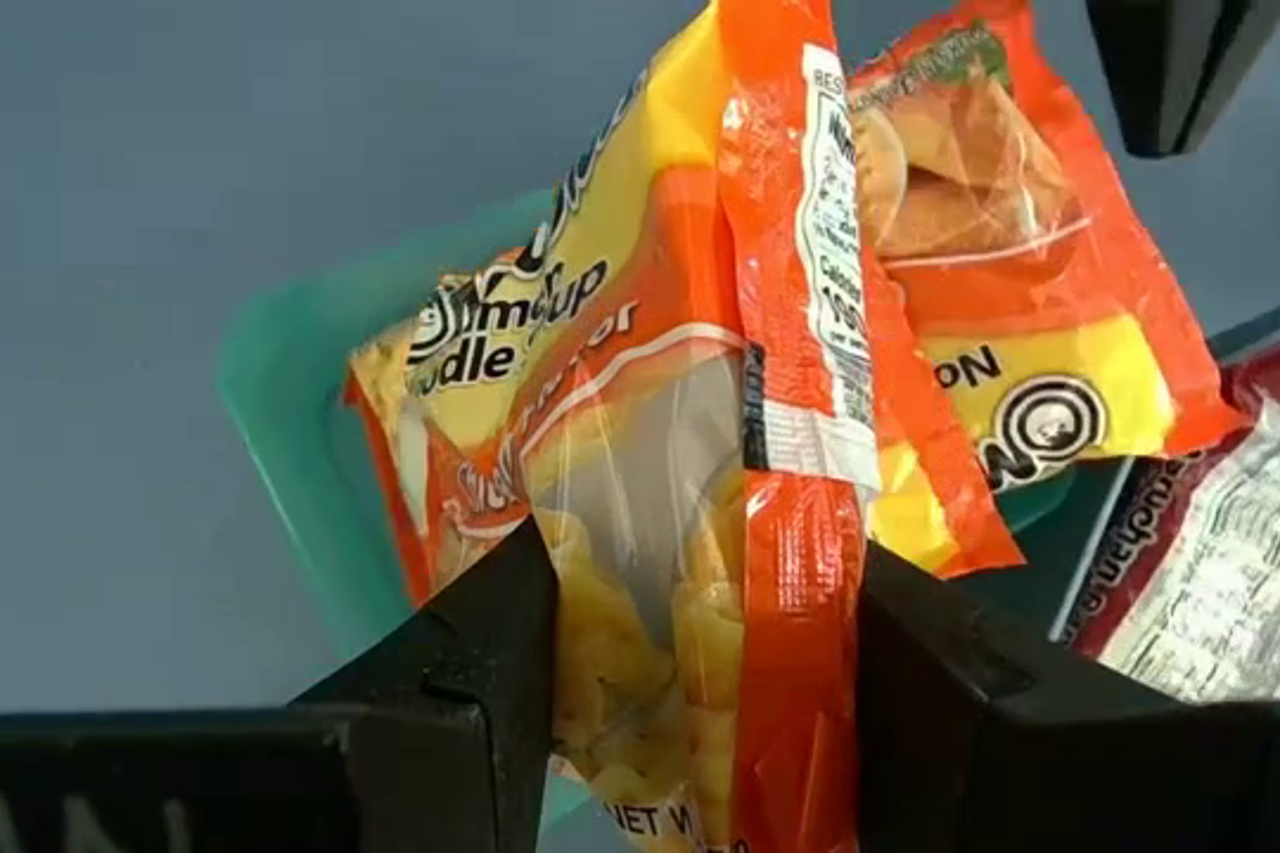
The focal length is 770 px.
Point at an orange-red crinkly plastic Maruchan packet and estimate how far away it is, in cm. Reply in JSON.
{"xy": [1058, 330], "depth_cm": 17.4}
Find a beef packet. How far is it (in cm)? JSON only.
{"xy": [1231, 605], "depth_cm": 22.8}
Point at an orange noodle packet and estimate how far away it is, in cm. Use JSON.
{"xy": [619, 389], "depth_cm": 8.8}
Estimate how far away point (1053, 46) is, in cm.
31.4
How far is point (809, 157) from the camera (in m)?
0.093
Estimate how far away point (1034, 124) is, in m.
0.176
